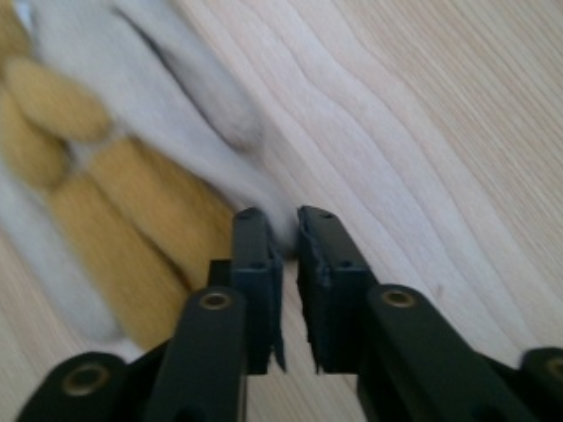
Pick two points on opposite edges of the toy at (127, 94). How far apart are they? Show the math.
Actual size ~ 5.5 cm
Edges: (23, 180), (196, 39)
Size in pixels = sqrt((196 - 23)**2 + (180 - 39)**2) = 223 px
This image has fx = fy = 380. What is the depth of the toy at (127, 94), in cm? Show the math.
Depth = focal length * actual size / size in pixels = 380 * 5.5 / 223 = 9.4 cm
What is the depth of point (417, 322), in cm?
6.2
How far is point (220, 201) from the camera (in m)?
0.10
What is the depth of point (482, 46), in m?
0.16
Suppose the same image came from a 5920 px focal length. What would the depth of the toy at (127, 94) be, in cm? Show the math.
Depth = focal length * actual size / size in pixels = 5920 * 5.5 / 223 = 146.0 cm
